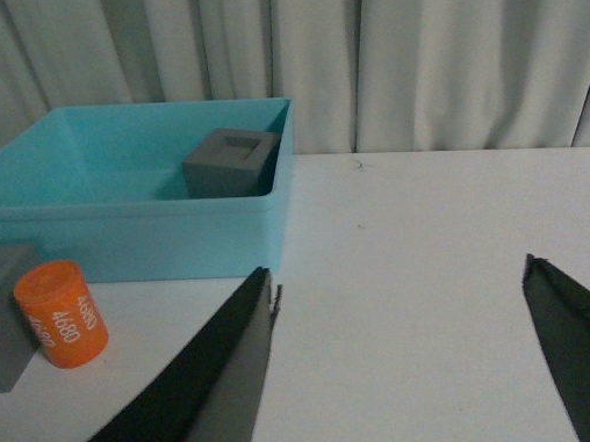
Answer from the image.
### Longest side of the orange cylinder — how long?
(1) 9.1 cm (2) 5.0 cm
1

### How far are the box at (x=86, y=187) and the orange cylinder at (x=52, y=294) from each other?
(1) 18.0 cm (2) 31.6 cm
2

